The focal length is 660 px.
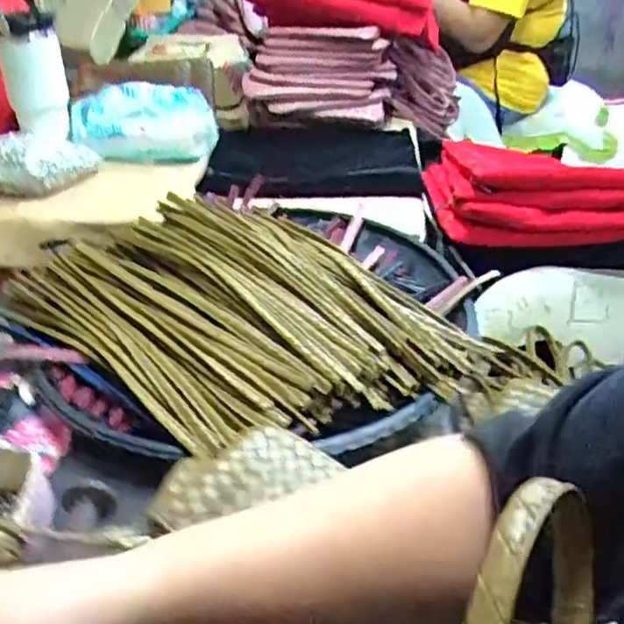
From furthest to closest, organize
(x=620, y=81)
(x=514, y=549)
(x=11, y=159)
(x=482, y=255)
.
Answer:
(x=620, y=81), (x=11, y=159), (x=482, y=255), (x=514, y=549)

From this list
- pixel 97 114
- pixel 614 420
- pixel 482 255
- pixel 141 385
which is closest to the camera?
pixel 614 420

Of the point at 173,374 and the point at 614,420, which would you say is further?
the point at 173,374

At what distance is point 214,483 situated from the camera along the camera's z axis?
408mm

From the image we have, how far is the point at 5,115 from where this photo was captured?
1.045 m

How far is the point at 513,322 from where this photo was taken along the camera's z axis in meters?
0.799

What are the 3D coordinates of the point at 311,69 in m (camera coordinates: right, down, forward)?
(-0.001, -0.388, 1.058)

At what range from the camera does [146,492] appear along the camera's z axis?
52.2cm

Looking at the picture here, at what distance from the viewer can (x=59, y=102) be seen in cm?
103.9

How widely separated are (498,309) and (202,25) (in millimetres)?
1179

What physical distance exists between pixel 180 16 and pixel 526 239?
4.102 ft

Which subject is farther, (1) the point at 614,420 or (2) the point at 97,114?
(2) the point at 97,114

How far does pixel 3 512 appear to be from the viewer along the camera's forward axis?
48.2 cm

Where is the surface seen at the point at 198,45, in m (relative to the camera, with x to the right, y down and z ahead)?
(-0.221, -0.519, 1.287)

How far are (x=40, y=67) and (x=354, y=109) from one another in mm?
491

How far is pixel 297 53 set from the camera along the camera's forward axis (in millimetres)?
1080

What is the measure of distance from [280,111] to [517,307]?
541 mm

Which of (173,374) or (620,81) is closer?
(173,374)

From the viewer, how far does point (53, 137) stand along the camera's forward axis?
104.1 cm

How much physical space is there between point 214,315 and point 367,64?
26.20 inches

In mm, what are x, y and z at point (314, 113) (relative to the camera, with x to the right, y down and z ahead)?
(4, -318, 1060)

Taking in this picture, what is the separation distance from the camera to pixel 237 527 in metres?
0.284

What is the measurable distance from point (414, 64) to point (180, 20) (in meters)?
0.754
